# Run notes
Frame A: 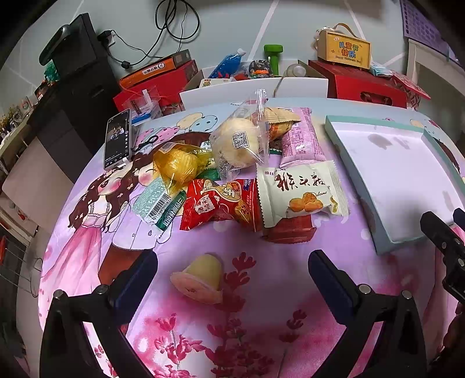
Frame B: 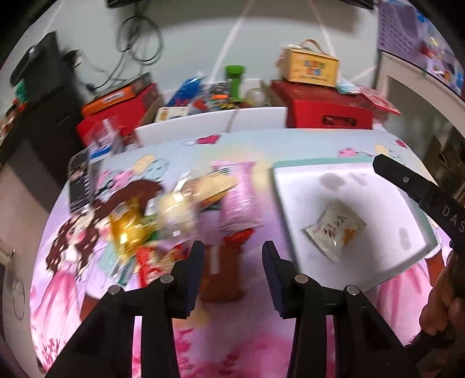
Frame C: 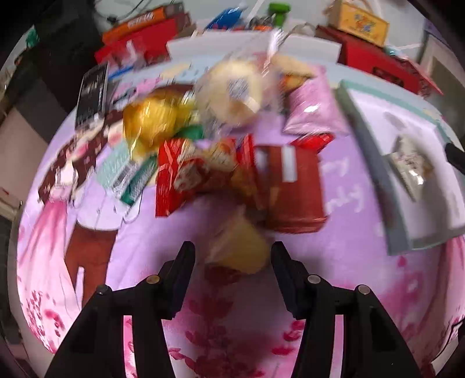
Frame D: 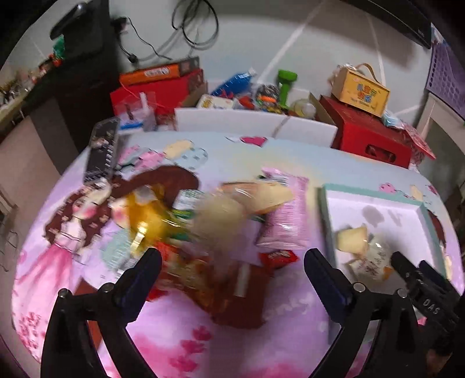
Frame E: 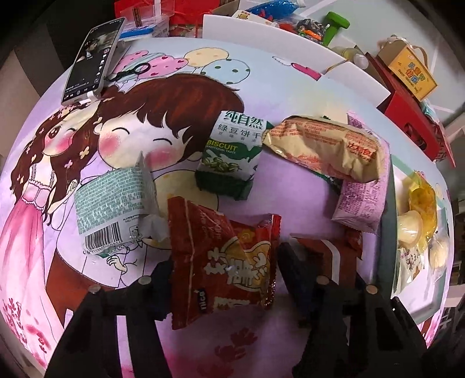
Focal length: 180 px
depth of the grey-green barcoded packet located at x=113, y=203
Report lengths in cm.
Around 9.7 cm
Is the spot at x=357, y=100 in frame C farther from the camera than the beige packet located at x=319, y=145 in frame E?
Yes
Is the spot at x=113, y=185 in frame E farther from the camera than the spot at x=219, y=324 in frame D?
No
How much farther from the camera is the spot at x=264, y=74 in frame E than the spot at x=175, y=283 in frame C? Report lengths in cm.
11.2 cm
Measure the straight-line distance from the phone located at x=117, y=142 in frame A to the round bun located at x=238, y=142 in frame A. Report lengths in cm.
Around 31.8 cm
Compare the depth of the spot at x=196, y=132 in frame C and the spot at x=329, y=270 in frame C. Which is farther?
The spot at x=196, y=132 in frame C
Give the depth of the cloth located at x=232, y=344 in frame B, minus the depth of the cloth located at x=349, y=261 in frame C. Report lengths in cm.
4.2 cm
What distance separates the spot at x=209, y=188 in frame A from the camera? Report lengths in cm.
Around 16.8 cm
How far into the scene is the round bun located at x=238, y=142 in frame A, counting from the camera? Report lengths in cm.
Around 15.9 cm
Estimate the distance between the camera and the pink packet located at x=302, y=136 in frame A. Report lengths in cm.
Around 19.6 cm
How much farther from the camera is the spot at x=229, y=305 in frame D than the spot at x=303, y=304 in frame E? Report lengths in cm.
8.3 cm
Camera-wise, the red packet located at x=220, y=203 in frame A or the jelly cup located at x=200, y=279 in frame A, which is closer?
The jelly cup
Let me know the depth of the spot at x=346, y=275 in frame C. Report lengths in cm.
Around 11.0 cm
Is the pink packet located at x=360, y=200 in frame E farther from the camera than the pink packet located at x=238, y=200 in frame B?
No
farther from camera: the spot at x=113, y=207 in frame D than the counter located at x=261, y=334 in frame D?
Yes
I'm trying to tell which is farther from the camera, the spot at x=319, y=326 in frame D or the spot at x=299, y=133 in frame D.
The spot at x=299, y=133 in frame D
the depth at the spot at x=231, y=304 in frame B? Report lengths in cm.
Around 18.7 cm
